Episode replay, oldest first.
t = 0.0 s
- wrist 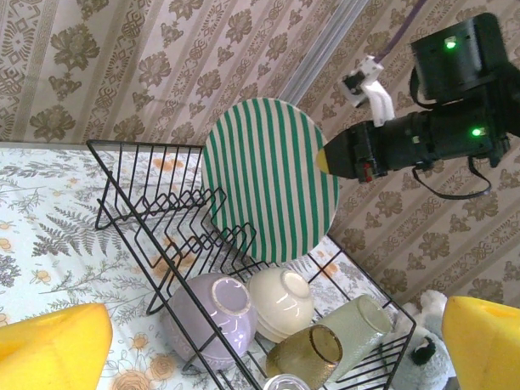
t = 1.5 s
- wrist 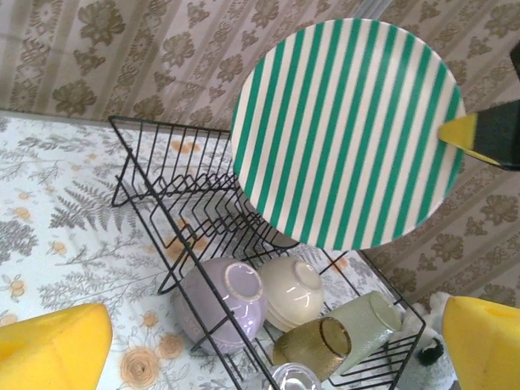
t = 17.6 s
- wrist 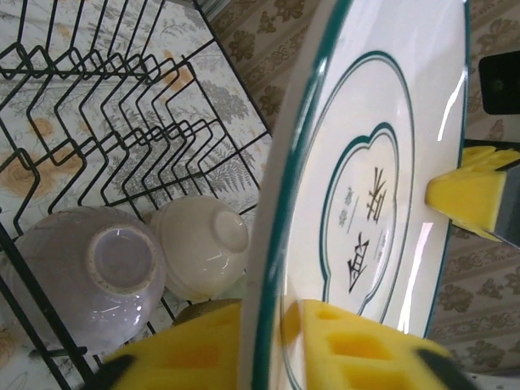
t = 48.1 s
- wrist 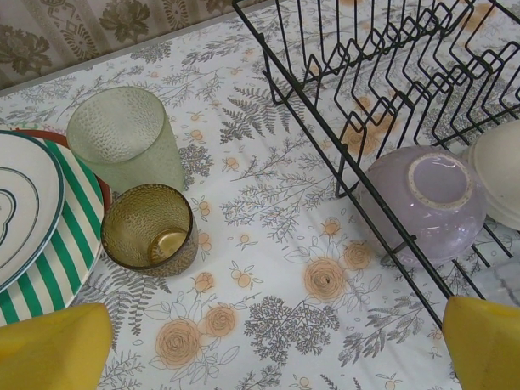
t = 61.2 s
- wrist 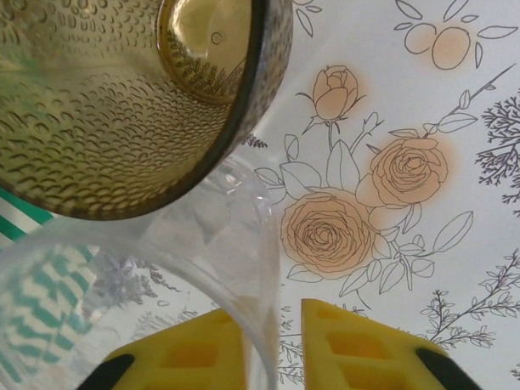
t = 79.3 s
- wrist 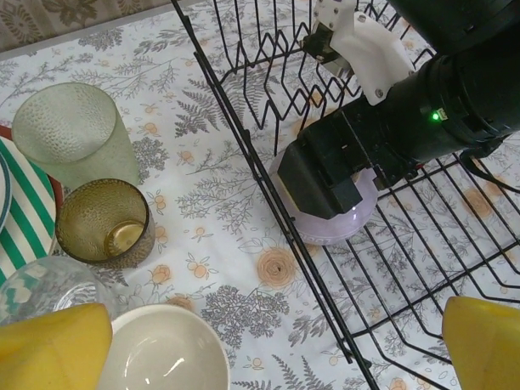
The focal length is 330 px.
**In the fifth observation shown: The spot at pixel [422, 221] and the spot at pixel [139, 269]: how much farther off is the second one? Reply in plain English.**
Depth difference is 2 in.

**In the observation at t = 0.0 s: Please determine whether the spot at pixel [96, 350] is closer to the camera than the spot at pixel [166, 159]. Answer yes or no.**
yes

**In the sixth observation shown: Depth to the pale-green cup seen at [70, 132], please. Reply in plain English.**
Close to 12 in.

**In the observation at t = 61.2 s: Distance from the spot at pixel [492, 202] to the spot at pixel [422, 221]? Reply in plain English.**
Best guess: 1 in.

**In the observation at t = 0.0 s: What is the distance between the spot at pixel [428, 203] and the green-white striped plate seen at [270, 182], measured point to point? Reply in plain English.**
Just about 18 in.

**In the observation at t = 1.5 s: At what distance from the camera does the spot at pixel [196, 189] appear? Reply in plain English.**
About 24 in from the camera.

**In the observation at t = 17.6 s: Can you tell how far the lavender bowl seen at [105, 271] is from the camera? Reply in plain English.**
It's about 9 in away.

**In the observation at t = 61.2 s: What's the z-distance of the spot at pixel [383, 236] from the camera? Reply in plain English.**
It's roughly 5 in from the lens.

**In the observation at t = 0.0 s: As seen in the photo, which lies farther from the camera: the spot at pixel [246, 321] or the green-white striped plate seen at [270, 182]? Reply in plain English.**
That would be the green-white striped plate seen at [270, 182].

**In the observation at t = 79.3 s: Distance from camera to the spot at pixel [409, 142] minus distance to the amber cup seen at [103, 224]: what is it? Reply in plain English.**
My estimate is -5 in.

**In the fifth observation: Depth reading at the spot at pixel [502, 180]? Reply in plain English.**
Depth: 5 in.

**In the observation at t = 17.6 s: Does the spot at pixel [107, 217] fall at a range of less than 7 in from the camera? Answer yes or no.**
no

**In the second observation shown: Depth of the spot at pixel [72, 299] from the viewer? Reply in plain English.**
I'd say 14 in.

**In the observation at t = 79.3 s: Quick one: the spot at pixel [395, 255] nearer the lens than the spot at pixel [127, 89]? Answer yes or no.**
yes

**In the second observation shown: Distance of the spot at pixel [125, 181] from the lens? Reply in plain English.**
20 in.

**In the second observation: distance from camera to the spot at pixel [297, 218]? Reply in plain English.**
Somewhere near 15 in.

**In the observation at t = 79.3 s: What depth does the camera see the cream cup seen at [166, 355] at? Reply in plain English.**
Looks like 12 in.

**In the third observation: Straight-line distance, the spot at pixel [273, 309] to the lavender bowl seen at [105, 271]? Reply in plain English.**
approx 8 in

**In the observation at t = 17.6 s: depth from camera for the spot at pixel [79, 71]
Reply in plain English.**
Roughly 15 in.

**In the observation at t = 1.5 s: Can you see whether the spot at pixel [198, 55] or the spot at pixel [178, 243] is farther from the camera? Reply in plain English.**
The spot at pixel [198, 55], it's more distant.

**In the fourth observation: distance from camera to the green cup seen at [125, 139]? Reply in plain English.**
Roughly 13 in from the viewpoint.

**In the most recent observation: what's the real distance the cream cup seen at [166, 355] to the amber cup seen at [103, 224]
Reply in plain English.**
About 6 in, straight-line.

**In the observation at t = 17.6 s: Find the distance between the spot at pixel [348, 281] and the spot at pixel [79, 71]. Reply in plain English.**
15 in

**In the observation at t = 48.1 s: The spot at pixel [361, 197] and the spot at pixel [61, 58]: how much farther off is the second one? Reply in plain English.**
7 in behind.

